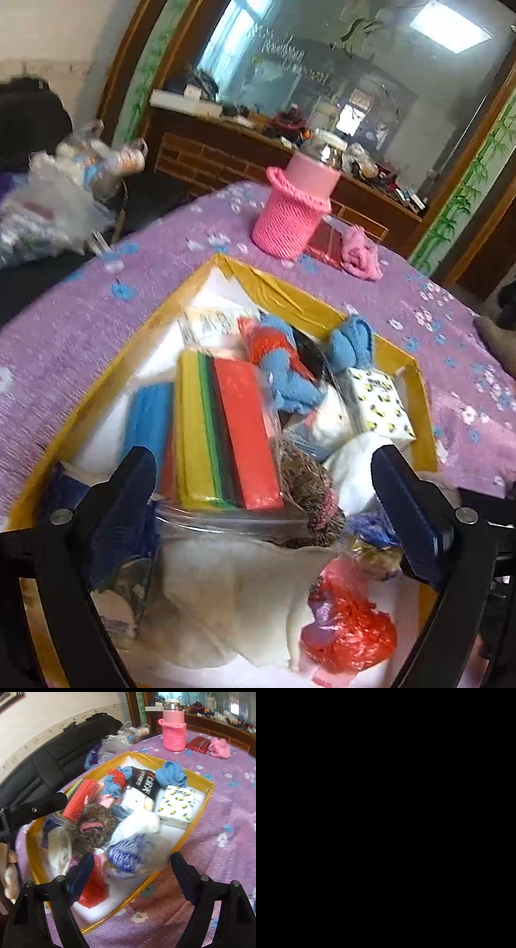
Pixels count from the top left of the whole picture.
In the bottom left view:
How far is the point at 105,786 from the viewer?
0.640 ft

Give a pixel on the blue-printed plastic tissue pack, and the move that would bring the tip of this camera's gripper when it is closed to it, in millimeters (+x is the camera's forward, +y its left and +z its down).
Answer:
(130, 851), offset (-15, 3, -8)

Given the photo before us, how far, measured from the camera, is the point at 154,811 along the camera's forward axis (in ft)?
0.620

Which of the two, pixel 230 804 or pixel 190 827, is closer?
pixel 190 827

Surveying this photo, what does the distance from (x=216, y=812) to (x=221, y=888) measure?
16.5 cm

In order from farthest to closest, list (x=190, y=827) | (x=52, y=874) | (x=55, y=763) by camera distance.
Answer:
(x=55, y=763), (x=52, y=874), (x=190, y=827)

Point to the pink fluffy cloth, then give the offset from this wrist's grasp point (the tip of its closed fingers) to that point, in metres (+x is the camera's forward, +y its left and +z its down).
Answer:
(220,746), offset (0.146, -0.316, -0.300)

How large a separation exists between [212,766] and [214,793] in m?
0.122

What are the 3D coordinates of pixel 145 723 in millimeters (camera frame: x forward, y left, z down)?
(1155, -205, -1205)

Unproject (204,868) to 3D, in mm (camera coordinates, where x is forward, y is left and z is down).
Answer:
(129, -102, 65)

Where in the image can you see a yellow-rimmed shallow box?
(207, 802)

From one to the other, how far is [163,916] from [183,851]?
3.59 inches

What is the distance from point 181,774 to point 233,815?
12.6 centimetres

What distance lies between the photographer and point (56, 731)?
0.834 m

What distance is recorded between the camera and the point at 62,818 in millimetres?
159

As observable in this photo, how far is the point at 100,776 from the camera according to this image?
0.270 m

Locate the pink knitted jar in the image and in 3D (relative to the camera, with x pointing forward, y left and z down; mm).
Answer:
[174, 732], at (274, -137, -262)

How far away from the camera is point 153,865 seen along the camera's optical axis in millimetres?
105

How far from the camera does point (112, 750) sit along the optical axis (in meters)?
0.855

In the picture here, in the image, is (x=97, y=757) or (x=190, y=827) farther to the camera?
(x=97, y=757)

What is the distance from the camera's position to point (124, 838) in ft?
0.454
